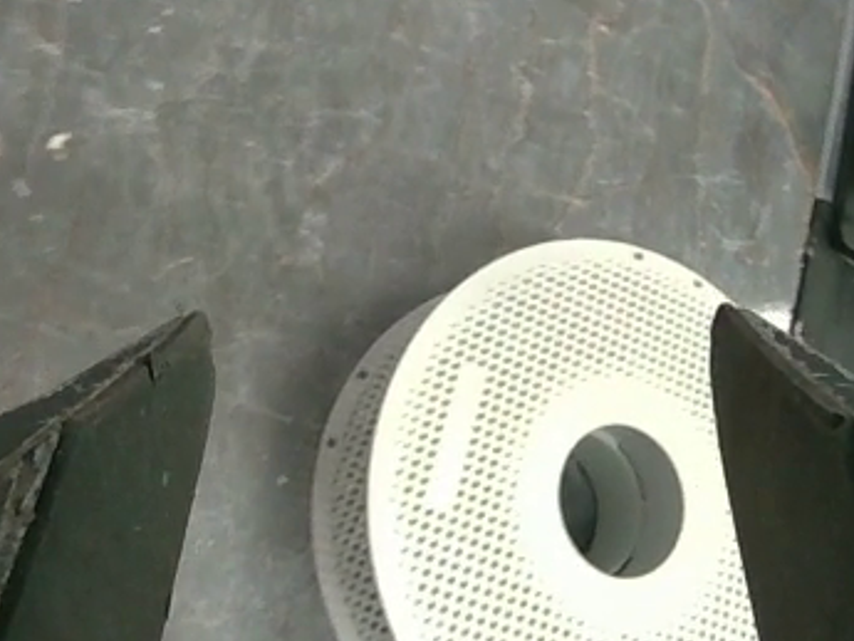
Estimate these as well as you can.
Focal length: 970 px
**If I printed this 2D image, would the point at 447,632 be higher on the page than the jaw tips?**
No.

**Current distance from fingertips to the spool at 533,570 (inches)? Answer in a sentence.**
Right now, the spool at 533,570 is 8.3 in from the gripper tips.

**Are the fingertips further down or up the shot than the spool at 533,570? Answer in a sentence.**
The fingertips are further up in the shot.

